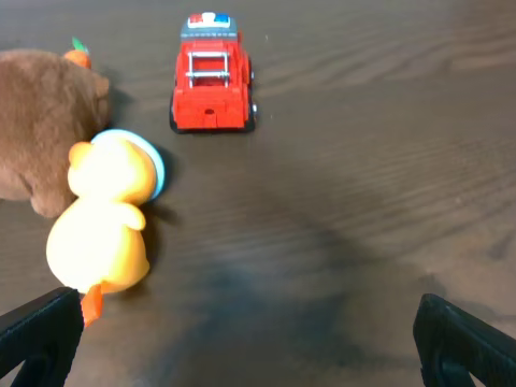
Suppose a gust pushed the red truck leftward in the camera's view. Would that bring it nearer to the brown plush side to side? yes
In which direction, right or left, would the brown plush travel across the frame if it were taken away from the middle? left
